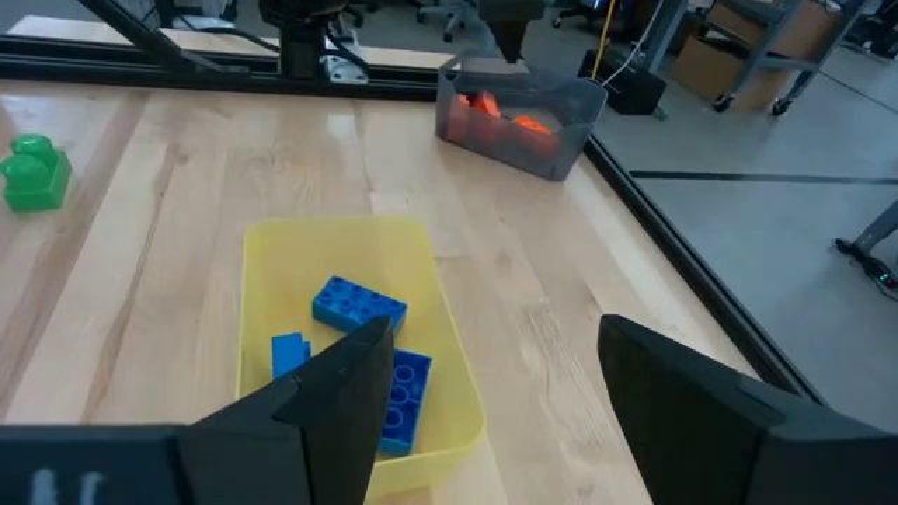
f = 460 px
Gripper fingertips — closer to the yellow bin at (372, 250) or the green block?
(A) the green block
(B) the yellow bin
(B) the yellow bin
